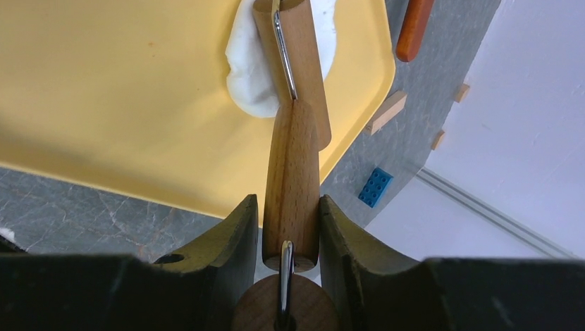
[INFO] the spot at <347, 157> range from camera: 40.7 cm
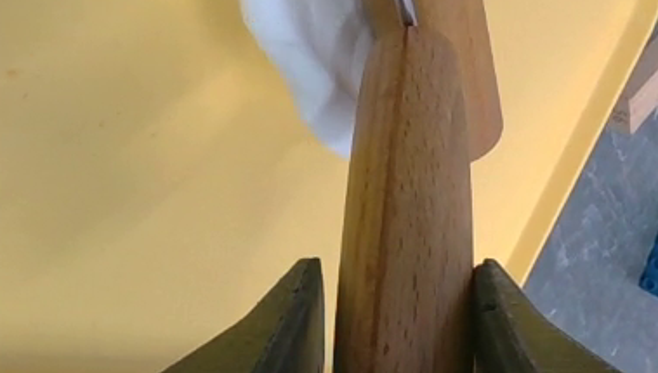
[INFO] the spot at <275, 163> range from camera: 22.4 cm
